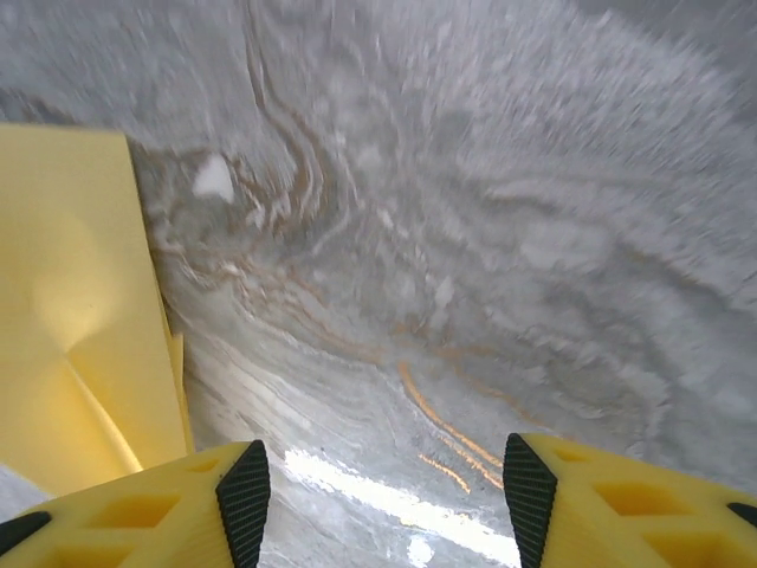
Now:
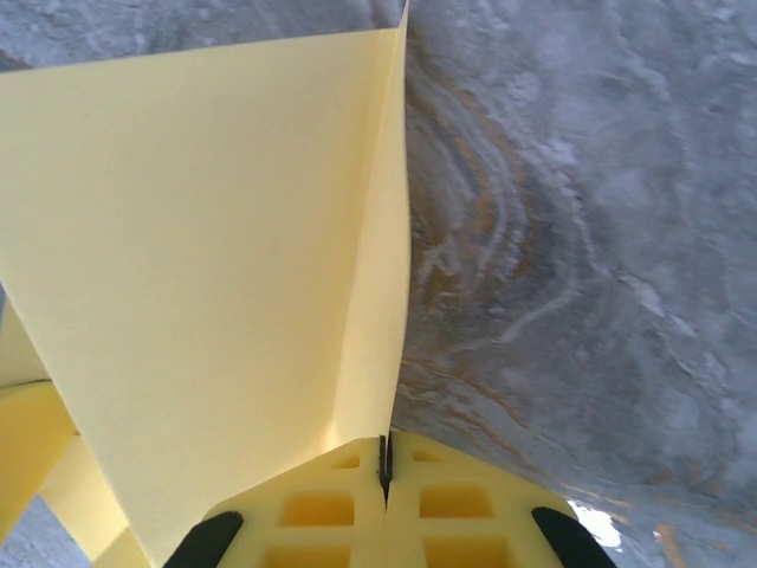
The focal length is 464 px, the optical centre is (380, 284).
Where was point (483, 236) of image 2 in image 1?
[302, 191]
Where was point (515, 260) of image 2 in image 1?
[318, 204]
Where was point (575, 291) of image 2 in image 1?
[349, 218]
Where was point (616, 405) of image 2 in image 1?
[373, 286]
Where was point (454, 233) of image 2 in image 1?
[288, 191]
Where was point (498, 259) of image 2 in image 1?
[310, 204]
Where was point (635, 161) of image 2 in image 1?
[375, 140]
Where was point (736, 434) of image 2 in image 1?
[434, 296]
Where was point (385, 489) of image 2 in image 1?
on the gripper
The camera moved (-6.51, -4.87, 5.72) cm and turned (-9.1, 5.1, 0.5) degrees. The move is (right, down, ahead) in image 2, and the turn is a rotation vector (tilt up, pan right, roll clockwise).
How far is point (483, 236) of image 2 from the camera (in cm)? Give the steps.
Same point in image 1: (302, 191)
Lens distortion: small
Without the rotation = (302, 191) rotated by (9.1, -5.1, -0.5) degrees = (253, 109)
Disparity in x = 253 - 483 = -230 px
Pixels from centre = 253 - 380 = -127 px
Depth = (focal length * move right - pixels from centre * move ahead) / disparity = (464 * (-6.51) - (-127) * 5.72) / (-230) = (-3020.64 - (-726.44)) / (-230) = -2294.2 / (-230) = 10.0 cm
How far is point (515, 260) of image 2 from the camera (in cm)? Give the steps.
Same point in image 1: (318, 204)
Lens distortion: small
Without the rotation = (318, 204) rotated by (9.1, -5.1, -0.5) degrees = (271, 124)
Disparity in x = 271 - 515 = -244 px
Pixels from centre = 271 - 380 = -109 px
Depth = (focal length * move right - pixels from centre * move ahead) / disparity = (464 * (-6.51) - (-109) * 5.72) / (-244) = (-3020.64 - (-623.48)) / (-244) = -2397.16 / (-244) = 9.8 cm
